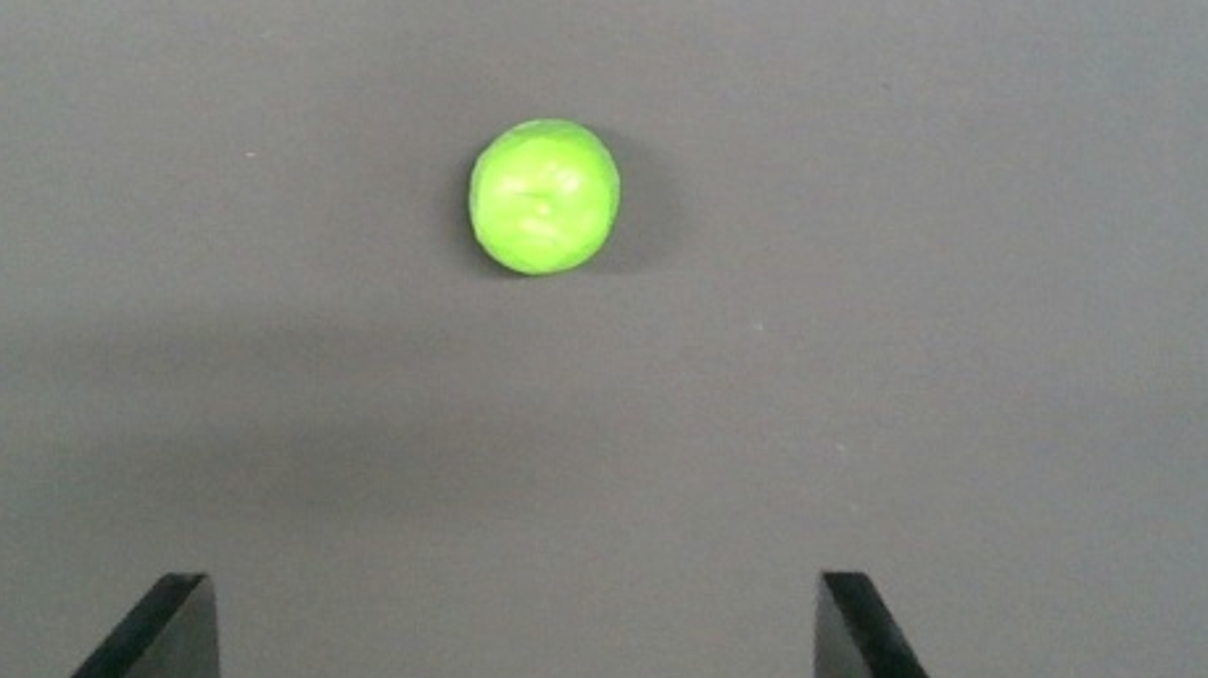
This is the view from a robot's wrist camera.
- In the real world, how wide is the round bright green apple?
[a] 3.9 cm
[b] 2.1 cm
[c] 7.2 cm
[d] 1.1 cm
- c
